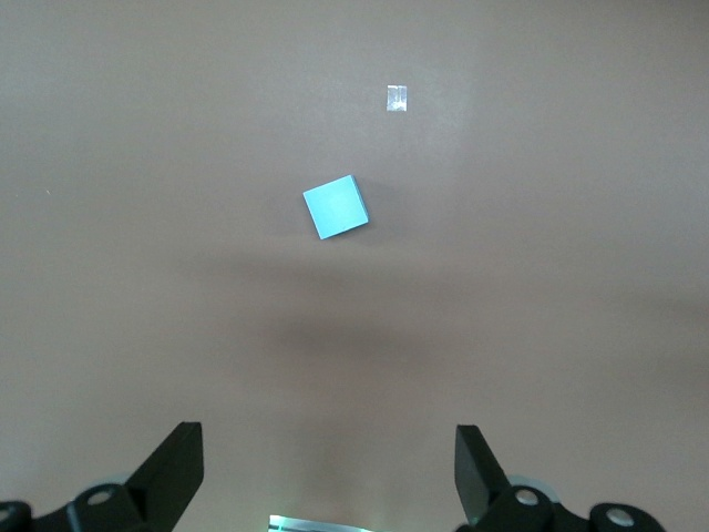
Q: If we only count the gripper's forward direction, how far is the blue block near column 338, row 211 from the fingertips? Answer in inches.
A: approximately 14.4 in
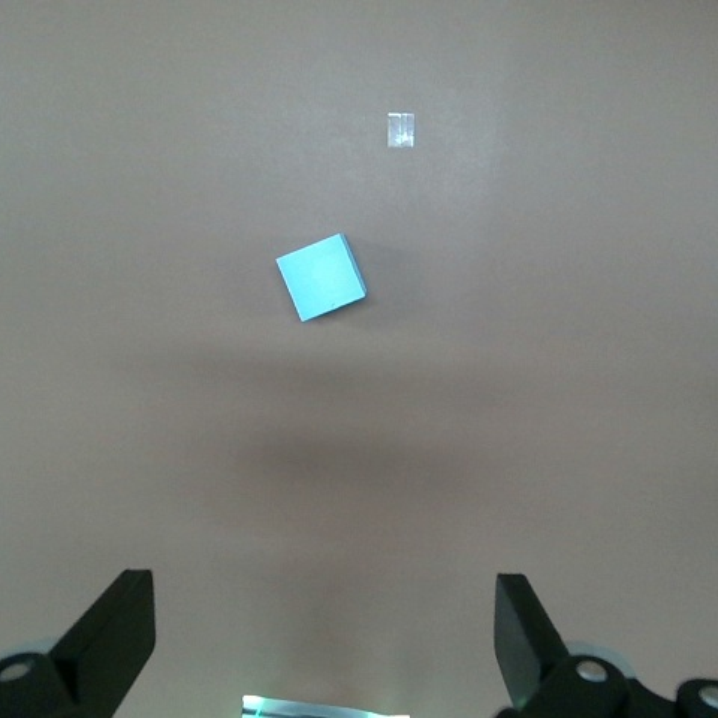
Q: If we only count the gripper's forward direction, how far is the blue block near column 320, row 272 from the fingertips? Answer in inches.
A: approximately 14.4 in
